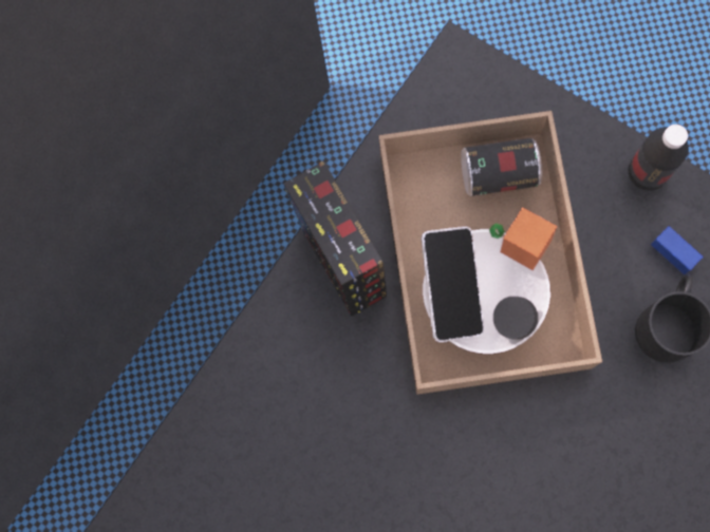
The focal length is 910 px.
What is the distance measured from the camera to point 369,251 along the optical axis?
3.822 feet

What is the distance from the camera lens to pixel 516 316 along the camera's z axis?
1.30m

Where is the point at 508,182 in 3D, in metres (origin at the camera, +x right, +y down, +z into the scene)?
(0.228, -0.124, 1.345)

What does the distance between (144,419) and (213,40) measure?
884 millimetres

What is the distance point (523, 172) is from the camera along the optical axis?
52.66 inches

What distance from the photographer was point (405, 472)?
4.308ft

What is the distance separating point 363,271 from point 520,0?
126.3cm

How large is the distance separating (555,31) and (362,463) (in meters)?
1.27

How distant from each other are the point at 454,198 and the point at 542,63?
86.9cm

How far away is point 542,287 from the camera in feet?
4.38

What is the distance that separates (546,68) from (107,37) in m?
1.21

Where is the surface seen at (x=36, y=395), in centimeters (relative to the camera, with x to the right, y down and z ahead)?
(-58.2, 23.7, 168.7)

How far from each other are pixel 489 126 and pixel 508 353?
34.0 cm

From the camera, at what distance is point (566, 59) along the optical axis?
6.997 ft

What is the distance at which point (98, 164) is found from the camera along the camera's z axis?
1.40 meters

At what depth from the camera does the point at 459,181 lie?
140.9cm

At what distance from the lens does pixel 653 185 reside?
1367 mm

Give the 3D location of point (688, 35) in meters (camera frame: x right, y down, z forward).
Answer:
(0.787, -0.545, 2.131)
